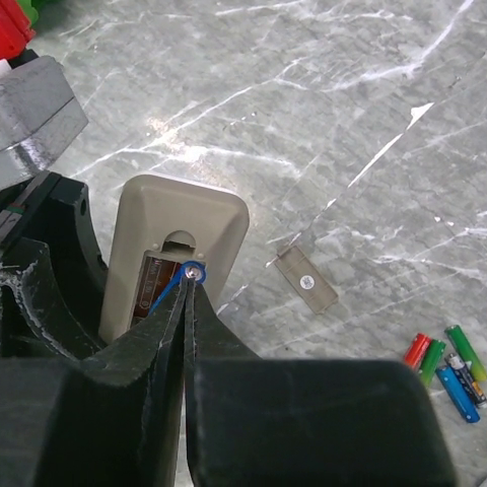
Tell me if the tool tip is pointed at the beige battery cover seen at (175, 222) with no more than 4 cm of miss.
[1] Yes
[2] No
1
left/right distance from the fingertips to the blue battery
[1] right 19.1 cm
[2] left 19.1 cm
1
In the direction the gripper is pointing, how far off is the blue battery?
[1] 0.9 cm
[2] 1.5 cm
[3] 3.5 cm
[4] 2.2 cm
3
